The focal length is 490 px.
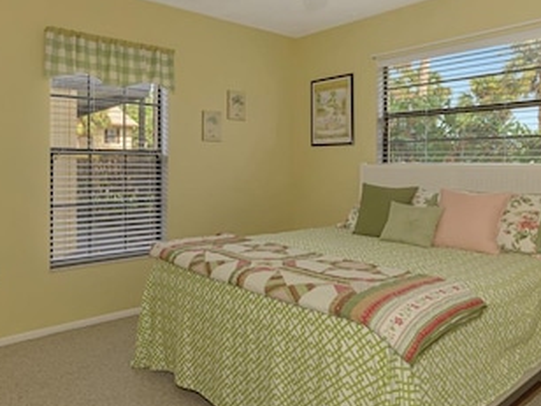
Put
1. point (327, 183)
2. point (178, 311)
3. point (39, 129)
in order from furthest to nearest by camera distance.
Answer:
point (327, 183) → point (39, 129) → point (178, 311)

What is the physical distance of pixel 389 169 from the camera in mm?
3902

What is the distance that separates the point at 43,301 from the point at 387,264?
7.30 feet

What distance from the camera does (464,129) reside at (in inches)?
145

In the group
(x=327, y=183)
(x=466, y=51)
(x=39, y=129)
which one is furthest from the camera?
(x=327, y=183)

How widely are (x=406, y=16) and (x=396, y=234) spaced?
1.79m

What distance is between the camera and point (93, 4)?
10.7 feet

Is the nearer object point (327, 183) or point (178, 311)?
point (178, 311)

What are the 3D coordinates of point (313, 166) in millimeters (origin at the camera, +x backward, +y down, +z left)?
(-4615, -361, -378)

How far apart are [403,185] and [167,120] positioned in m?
1.88

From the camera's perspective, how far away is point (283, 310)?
6.57 feet

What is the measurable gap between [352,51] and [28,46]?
2.62 m

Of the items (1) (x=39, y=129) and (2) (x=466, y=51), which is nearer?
(1) (x=39, y=129)

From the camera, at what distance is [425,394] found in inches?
67.0

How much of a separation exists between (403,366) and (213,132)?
2.82m

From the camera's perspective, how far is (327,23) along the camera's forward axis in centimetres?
428

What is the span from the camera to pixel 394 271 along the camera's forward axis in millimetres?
2301

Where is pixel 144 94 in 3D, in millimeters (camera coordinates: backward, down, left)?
(-3682, -861, 995)

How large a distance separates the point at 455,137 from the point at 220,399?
2532 millimetres

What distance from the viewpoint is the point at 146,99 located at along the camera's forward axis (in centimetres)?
370

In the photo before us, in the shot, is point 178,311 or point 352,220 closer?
point 178,311

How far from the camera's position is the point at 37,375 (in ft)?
8.59

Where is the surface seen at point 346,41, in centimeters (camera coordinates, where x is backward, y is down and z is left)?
(-426, -143, -65)
